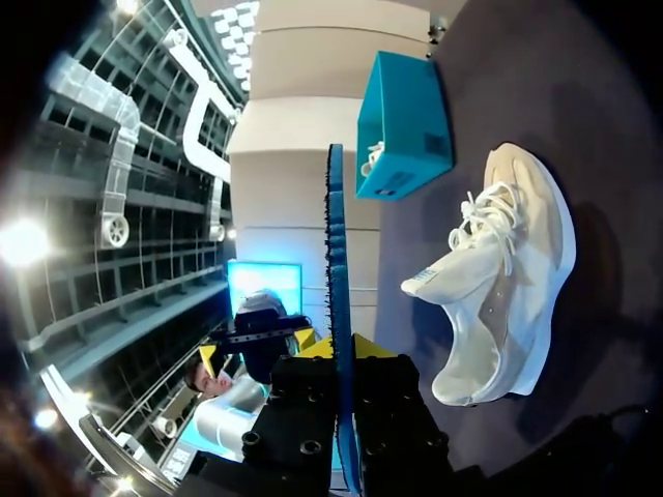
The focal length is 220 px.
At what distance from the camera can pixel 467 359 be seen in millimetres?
197

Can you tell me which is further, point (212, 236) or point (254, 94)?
point (212, 236)

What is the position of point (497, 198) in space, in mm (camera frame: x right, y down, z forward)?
(142, -53, 163)

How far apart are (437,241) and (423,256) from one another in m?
0.081

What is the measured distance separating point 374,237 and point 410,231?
142.8 centimetres

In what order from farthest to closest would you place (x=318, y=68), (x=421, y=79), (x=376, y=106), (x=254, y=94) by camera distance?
(x=254, y=94)
(x=318, y=68)
(x=376, y=106)
(x=421, y=79)

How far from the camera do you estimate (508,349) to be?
131 mm

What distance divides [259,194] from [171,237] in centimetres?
477.8

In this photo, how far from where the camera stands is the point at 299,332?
24.4 centimetres

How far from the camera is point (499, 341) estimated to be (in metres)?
0.134

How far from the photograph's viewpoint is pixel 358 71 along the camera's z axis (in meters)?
1.482

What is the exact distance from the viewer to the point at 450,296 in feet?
0.446

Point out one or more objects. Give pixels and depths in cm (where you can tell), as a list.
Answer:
- shoe (508,280): 13.7 cm
- insole (336,259)

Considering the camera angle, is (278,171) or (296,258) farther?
(296,258)

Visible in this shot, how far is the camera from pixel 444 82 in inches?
12.80

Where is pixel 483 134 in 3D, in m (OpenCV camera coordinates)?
(0.216, -0.190, 0.254)

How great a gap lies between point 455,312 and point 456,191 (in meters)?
0.249

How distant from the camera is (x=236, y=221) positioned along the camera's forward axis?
1848 mm
